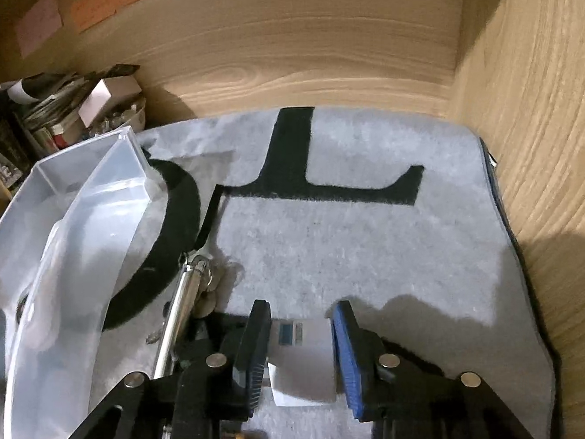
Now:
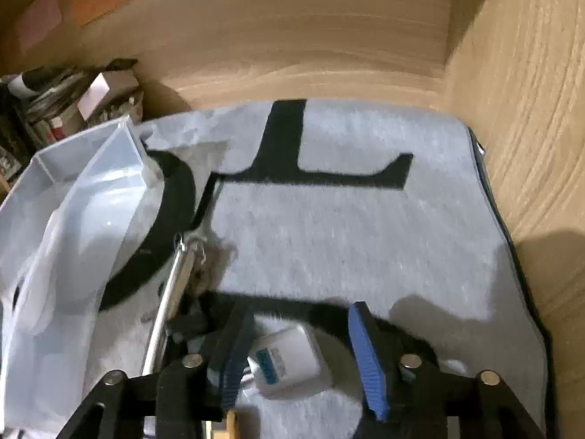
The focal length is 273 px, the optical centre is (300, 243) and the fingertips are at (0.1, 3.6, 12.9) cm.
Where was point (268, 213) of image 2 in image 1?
[276, 230]
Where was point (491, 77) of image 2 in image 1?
[505, 87]
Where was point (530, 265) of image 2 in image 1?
[541, 284]
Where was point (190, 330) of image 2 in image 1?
[197, 355]
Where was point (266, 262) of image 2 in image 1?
[274, 283]
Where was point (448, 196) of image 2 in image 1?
[460, 212]
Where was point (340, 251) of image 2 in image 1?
[350, 272]
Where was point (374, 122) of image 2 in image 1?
[385, 133]
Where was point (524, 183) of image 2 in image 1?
[538, 200]
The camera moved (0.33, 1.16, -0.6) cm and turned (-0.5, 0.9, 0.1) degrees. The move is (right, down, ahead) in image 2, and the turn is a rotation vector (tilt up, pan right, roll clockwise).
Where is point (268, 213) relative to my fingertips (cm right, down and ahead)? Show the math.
Match in image 1: (276, 230)
Lens distortion: small
With the camera's turn undone = (276, 230) rotated by (0.5, -0.9, -0.1) degrees = (272, 228)
Parallax in y = 228 - 213 = 15 px
Pixels from centre = 228 - 243 = -15 px
Depth = (focal length · move down - pixels from centre · move ahead) / parallax = (273 · 1.16 - (-15) · (-0.6)) / 15 = (316.68 - 9) / 15 = 307.68 / 15 = 20.5 cm
Right of the camera = (x - centre x) · depth / focal length = (268 - 300) · 20.5 / 273 = -2.4 cm
Down from the camera = (y - centre y) · depth / focal length = (213 - 243) · 20.5 / 273 = -2.3 cm
From the fingertips = (right, down, depth) - fingertips = (-2.4, -2.3, 20.5) - (0.1, 3.6, 12.9) = (-2.5, -5.9, 7.6) cm
Between the fingers? no
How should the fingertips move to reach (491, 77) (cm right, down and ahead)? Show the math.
Match in image 1: (505, 87)
Lens distortion: too large to triangulate
Estimated depth ≈ 16.4 cm
Right of the camera ≈ 17.2 cm
Down from the camera ≈ -15.0 cm
From the fingertips = (right, down, depth) - fingertips = (17.2, -15.0, 16.4) - (0.1, 3.6, 12.9) = (17.1, -18.6, 3.5) cm
Between the fingers? no
